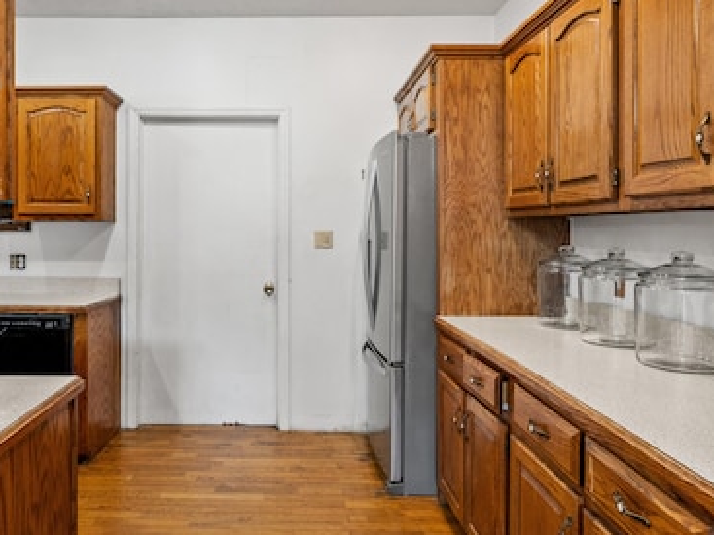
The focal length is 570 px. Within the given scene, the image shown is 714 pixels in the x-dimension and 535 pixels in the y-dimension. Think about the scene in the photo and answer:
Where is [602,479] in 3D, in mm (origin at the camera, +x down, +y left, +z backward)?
(463, -527, -1373)

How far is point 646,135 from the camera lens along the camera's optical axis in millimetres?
1690

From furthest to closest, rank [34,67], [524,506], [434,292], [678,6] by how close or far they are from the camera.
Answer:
[34,67] > [434,292] > [524,506] > [678,6]

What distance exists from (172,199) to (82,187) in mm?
592

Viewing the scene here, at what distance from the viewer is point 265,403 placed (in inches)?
144

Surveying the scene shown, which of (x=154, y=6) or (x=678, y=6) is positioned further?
(x=154, y=6)

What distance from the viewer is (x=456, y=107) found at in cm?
265

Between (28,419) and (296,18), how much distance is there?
9.88 feet

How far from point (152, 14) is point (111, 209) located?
4.04 feet

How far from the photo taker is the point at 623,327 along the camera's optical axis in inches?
89.3

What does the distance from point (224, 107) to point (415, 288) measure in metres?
1.71

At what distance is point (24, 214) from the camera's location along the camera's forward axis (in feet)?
9.99

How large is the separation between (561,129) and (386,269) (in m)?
1.00

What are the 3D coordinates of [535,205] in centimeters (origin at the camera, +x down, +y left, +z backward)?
(-26, -70, -240)

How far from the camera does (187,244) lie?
352 centimetres

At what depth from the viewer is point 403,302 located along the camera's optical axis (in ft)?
8.90

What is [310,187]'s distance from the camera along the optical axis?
354 cm

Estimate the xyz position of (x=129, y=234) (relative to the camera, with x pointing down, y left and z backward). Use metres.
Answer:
(-0.21, 1.44, -3.42)

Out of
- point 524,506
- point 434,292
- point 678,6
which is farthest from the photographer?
point 434,292

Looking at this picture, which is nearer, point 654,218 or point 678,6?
point 678,6

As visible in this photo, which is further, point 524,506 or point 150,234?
point 150,234

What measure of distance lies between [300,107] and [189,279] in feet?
4.24

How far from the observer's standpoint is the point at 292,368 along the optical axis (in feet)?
11.8
